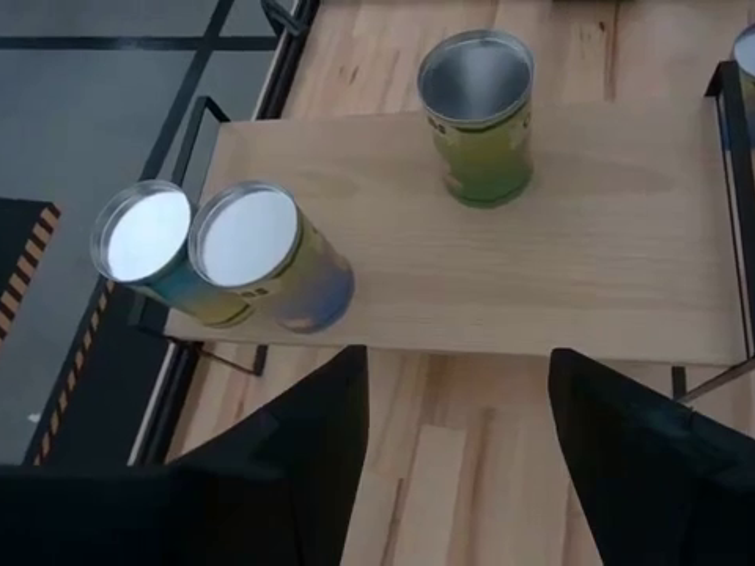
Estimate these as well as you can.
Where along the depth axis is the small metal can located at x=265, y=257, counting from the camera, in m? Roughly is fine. ~0.28 metres
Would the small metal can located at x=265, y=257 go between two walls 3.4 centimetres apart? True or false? False
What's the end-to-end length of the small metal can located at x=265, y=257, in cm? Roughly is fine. ~11 centimetres
